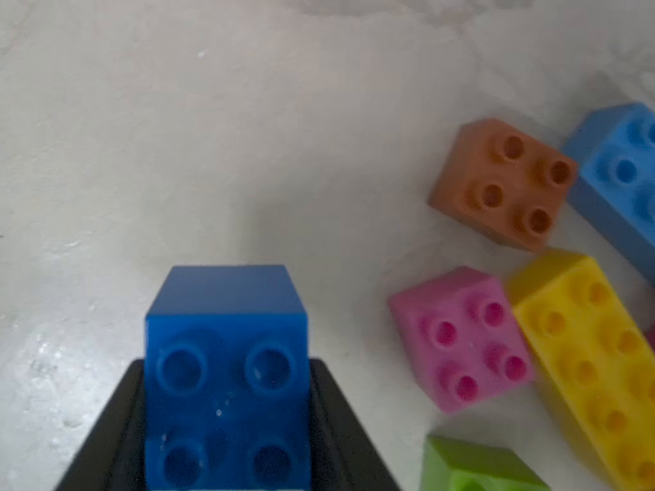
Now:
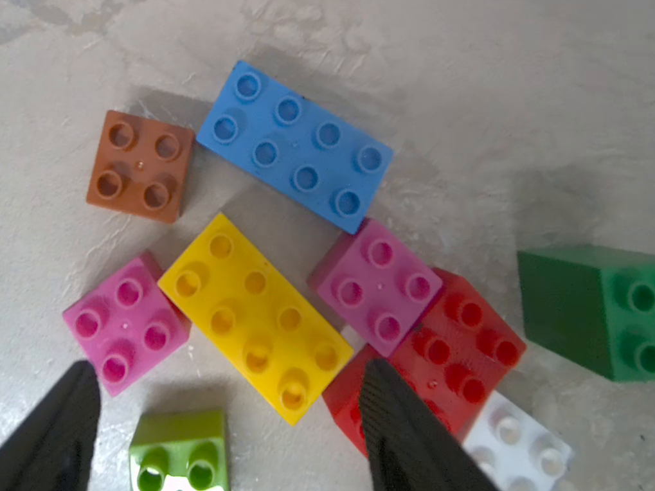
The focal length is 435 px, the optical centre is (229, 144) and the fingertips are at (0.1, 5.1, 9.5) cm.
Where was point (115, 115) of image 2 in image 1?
[502, 125]
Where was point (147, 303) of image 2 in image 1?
[501, 328]
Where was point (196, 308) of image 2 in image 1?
[552, 348]
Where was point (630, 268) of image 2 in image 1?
out of view
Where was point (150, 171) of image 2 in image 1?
[532, 194]
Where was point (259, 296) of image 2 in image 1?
[627, 357]
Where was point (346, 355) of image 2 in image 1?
out of view
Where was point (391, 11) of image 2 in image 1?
out of view
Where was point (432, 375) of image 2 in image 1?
out of view
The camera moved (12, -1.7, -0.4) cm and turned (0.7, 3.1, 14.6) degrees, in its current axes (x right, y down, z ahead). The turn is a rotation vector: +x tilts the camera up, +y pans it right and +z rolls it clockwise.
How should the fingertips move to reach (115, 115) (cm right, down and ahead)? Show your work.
Match in image 1: (502, 125)
Lens distortion: small
With the camera's turn undone = (502, 125) rotated by (-0.7, -3.1, -14.6) degrees = (458, 68)
Shift in x = 458 - 115 = 343 px
Pixels from centre = 458 - 229 = 229 px
Depth = (focal length · move right - pixels from centre · move ahead) / shift = (435 · 12 - 229 · (-0.4)) / 343 = (5220 - (-91.6)) / 343 = 5311.6 / 343 = 15.5 cm
Right of the camera = (x - centre x) · depth / focal length = (115 - 229) · 15.5 / 435 = -4.1 cm
Down from the camera = (y - centre y) · depth / focal length = (115 - 144) · 15.5 / 435 = -1.0 cm
From the fingertips = (right, down, depth) - fingertips = (-4.1, -1.0, 15.5) - (0.1, 5.1, 9.5) = (-4.2, -6.1, 6.0) cm
Between the fingers? no
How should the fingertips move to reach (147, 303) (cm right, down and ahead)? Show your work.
Match in image 1: (501, 328)
Lens distortion: small
With the camera's turn undone = (501, 328) rotated by (-0.7, -3.1, -14.6) degrees = (507, 258)
Shift in x = 507 - 147 = 360 px
Pixels from centre = 507 - 229 = 278 px
Depth = (focal length · move right - pixels from centre · move ahead) / shift = (435 · 12 - 278 · (-0.4)) / 360 = (5220 - (-111.2)) / 360 = 5331.2 / 360 = 14.8 cm
Right of the camera ≈ -2.8 cm
Down from the camera ≈ 5.1 cm
From the fingertips = (right, down, depth) - fingertips = (-2.8, 5.1, 14.8) - (0.1, 5.1, 9.5) = (-2.9, 0.0, 5.3) cm
Between the fingers? no
